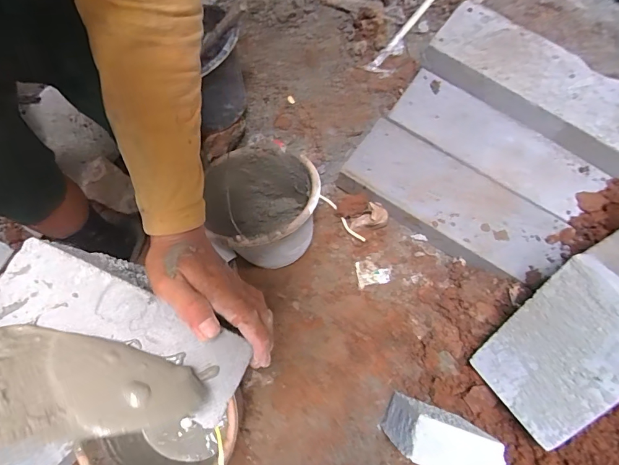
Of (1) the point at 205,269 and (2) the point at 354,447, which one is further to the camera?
(2) the point at 354,447

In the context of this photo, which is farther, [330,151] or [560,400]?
[330,151]

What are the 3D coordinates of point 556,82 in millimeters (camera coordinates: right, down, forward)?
(629, -381, 1043)

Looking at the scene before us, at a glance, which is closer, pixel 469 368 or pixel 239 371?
pixel 239 371

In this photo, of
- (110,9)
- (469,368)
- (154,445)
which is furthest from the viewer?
(469,368)

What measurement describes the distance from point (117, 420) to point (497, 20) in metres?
1.252

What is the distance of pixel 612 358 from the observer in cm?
63.9

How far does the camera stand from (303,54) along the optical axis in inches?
47.19

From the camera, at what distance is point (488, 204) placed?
3.207 ft

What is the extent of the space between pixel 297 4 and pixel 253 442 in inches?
47.14

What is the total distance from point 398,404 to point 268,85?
35.55 inches

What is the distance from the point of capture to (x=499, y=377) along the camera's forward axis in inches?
29.94

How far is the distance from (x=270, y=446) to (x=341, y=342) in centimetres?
25.5

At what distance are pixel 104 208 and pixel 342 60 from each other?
812 mm

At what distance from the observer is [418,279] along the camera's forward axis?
94.3 centimetres

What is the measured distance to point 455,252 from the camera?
0.950 meters

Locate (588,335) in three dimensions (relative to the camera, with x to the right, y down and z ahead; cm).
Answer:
(47.2, 17.6, 66.8)

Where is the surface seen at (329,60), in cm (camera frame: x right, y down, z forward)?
(6.0, -51.3, 123.5)

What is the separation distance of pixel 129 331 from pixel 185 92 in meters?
0.196

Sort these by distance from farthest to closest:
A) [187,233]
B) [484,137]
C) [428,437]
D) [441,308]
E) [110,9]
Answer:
[484,137] → [441,308] → [428,437] → [187,233] → [110,9]

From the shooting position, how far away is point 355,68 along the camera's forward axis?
4.103 feet

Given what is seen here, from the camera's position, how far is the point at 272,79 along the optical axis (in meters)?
1.171

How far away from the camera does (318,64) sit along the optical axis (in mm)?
1201
